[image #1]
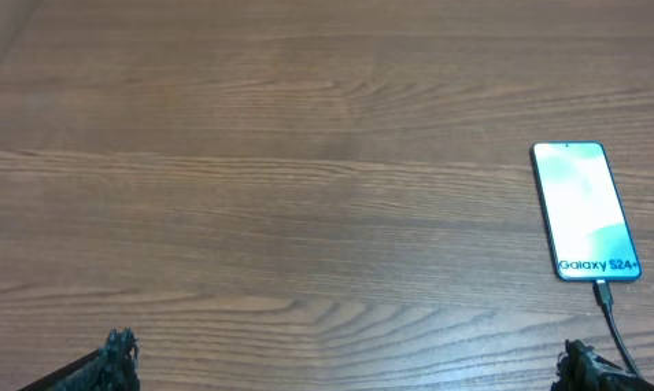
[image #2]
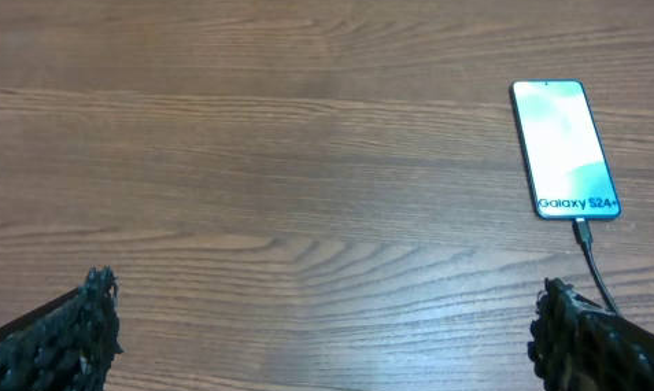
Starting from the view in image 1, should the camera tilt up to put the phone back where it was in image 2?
No.

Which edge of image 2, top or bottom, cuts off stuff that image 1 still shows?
Top.

